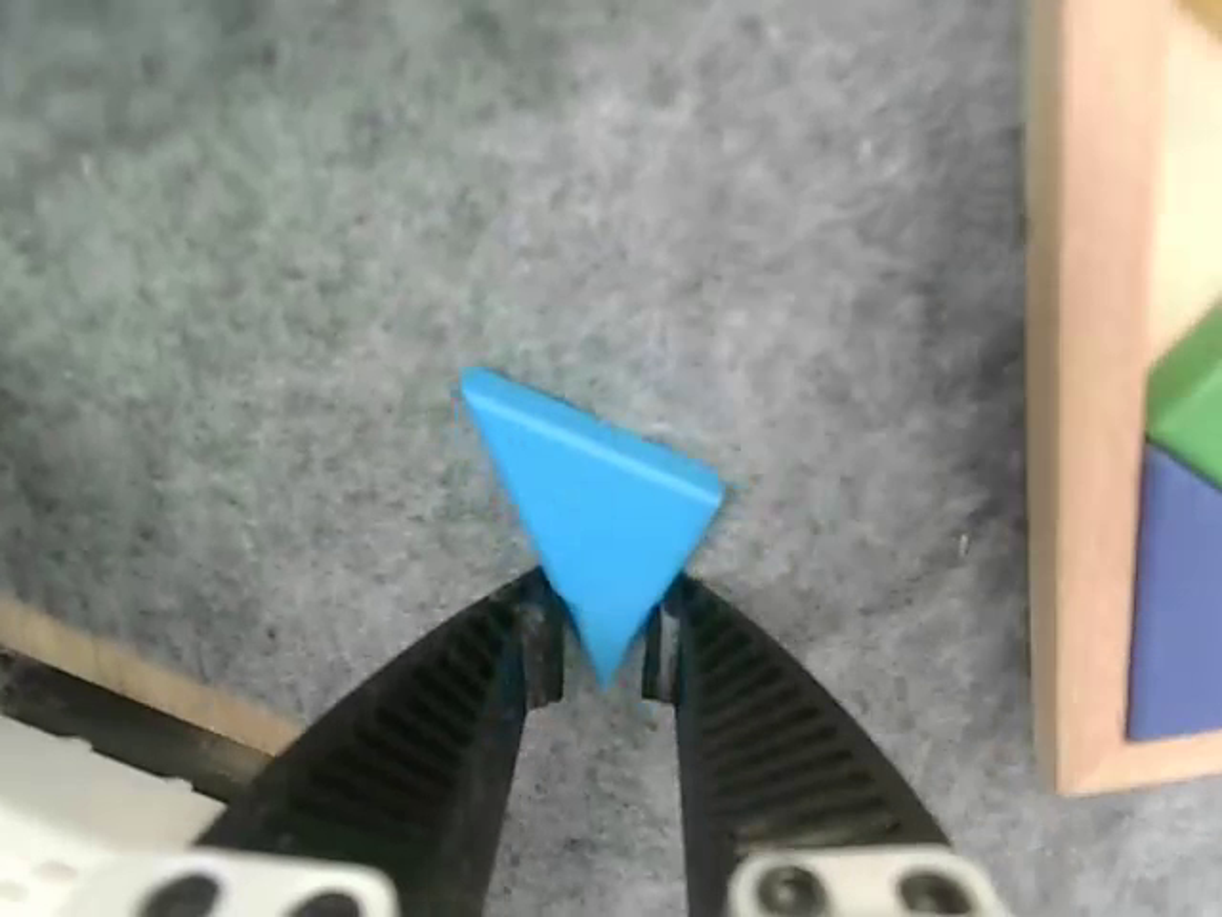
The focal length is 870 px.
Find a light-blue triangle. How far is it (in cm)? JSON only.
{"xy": [596, 501], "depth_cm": 10.9}
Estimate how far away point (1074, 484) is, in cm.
10.4
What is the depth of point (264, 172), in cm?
9.7
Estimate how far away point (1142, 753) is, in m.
0.127
